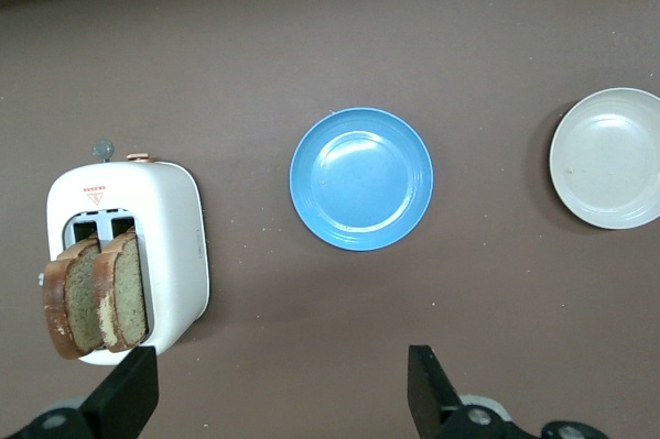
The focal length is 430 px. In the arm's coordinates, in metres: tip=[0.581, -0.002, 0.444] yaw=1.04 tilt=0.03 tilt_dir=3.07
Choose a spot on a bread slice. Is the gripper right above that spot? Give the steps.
Bread slice: pixel (68, 283)
Spot straight below the gripper: (308, 219)
Error right in the picture: about -0.220 m
Error up in the picture: about -0.030 m
Picture right, in the arm's axes = (cos(yaw), sin(yaw)) = (cos(1.04), sin(1.04)) = (0.506, 0.862)
Picture up, in the arm's axes = (-sin(yaw), cos(yaw)) = (-0.862, 0.506)
Move = error right * picture right + error up * picture up = -0.220 * (0.506, 0.862) + (-0.030) * (-0.862, 0.506) = (-0.085, -0.205) m
Goal = tip + move = (0.581, -0.002) + (-0.085, -0.205) = (0.496, -0.207) m
Distance to move = sqrt((-0.085)^2 + (-0.205)^2) = 0.222 m
Lined up (within 0.02 m)? 0.222 >= 0.02, so no
